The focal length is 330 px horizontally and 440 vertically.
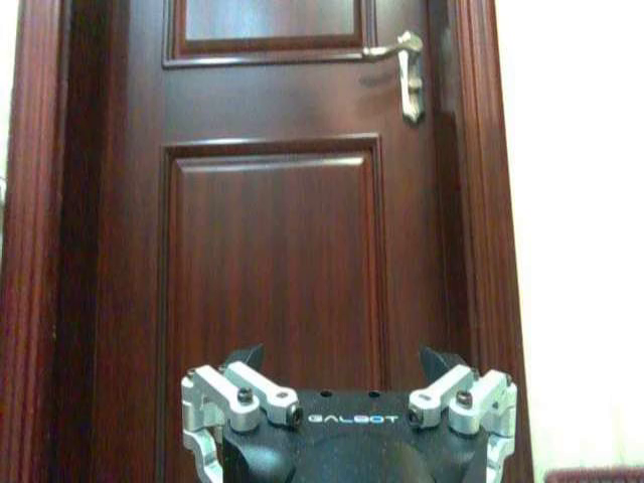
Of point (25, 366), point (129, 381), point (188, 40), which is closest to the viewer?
point (25, 366)

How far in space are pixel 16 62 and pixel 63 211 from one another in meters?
0.208

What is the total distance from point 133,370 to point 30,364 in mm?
150

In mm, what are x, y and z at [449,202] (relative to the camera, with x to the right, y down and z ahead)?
(226, -58, 607)

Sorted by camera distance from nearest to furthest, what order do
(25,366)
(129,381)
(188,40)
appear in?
(25,366) < (129,381) < (188,40)

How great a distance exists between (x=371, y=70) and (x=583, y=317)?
0.509 meters

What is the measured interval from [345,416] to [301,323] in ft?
1.676

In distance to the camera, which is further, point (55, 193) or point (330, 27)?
point (330, 27)

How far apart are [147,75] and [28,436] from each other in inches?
20.50

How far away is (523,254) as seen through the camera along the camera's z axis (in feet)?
1.791

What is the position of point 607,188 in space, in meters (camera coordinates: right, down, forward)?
(0.477, -0.072, 0.556)

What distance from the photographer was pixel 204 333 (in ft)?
2.062

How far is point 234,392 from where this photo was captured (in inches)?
5.61

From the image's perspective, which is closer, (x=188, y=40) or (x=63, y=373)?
(x=63, y=373)

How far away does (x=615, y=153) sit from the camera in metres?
0.562

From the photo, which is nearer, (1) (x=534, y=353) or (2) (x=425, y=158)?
(1) (x=534, y=353)

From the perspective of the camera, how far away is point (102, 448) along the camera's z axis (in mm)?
599

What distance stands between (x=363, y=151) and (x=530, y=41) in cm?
32.9

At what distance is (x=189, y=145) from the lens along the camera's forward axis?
663mm

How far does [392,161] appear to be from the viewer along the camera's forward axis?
661 mm

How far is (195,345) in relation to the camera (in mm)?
626

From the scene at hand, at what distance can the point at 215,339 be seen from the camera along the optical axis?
0.628 meters

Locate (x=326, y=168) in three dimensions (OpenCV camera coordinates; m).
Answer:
(-0.001, -0.115, 0.661)
